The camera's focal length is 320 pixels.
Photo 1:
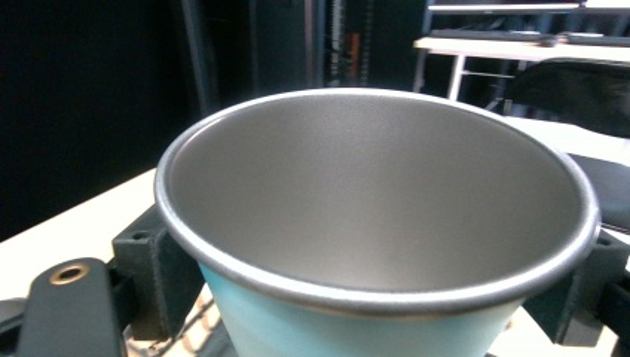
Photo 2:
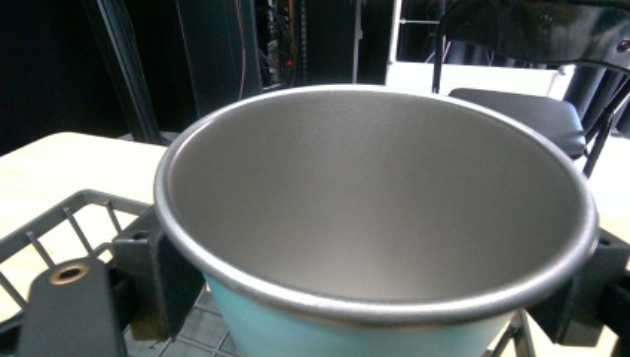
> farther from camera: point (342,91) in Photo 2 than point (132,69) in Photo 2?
no
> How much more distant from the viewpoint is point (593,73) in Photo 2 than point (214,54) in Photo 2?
0.8ft
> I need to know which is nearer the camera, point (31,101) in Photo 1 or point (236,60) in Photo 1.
point (31,101) in Photo 1
